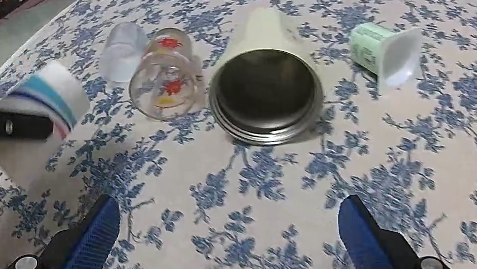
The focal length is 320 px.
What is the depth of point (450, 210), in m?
0.19
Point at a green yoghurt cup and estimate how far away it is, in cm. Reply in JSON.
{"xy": [385, 55], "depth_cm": 27.4}
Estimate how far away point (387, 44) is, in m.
0.27
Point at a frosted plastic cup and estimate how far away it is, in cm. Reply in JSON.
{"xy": [123, 55], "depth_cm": 37.4}
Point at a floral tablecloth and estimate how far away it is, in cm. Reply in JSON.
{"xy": [411, 181], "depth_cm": 21.8}
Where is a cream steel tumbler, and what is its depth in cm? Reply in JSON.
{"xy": [264, 83], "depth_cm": 27.7}
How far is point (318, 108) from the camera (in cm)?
24.6
